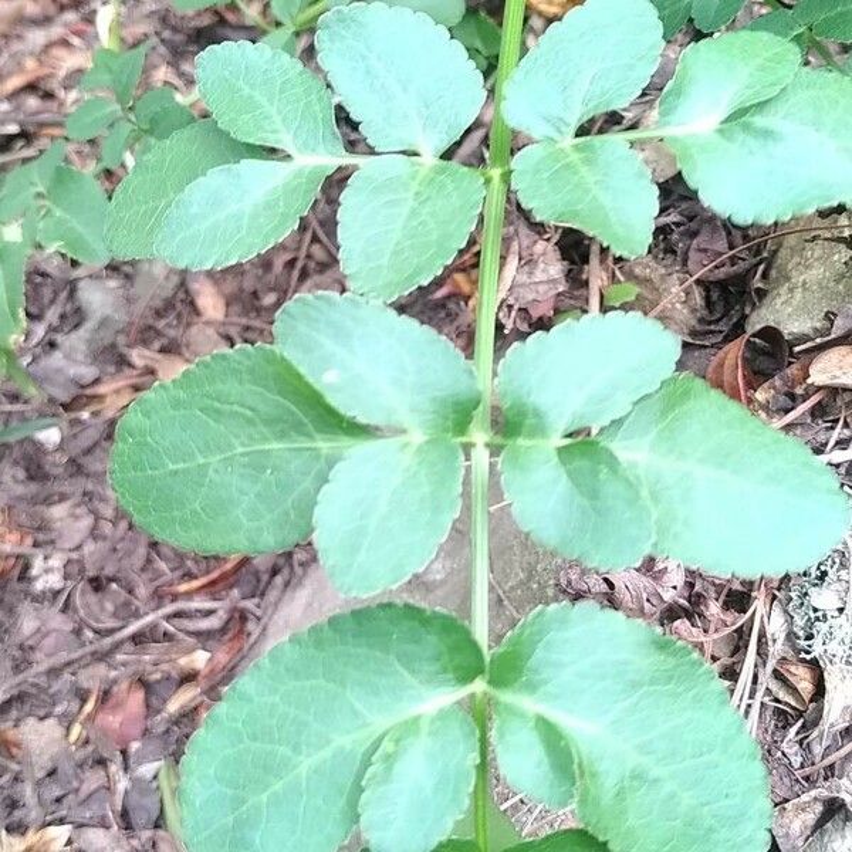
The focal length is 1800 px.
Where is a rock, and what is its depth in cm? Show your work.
Location: (439, 581)
Endpoints: (271, 618), (564, 561)
Size in the image = sqrt((564 - 271)^2 + (618 - 561)^2) = 298 px
Real size: about 7.2 cm
Depth = focal length * real size / size in the image = 1800 * 7.2 / 298 = 43.5 cm
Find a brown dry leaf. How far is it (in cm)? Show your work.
Location: (208, 580)
Endpoints: (158, 594), (247, 561)
Size in the image = sqrt((247 - 158)^2 + (594 - 561)^2) = 95 px
Real size: about 2.4 cm
Depth = focal length * real size / size in the image = 1800 * 2.4 / 95 = 45.5 cm
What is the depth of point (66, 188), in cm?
40.9
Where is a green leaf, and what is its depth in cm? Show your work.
Location: (229, 455)
Endpoints: (115, 489), (354, 423)
Size in the image = sqrt((354 - 115)^2 + (489 - 423)^2) = 248 px
Real size: about 4.2 cm
Depth = focal length * real size / size in the image = 1800 * 4.2 / 248 = 30.5 cm
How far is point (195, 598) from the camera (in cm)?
45.6
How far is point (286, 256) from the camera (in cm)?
47.5
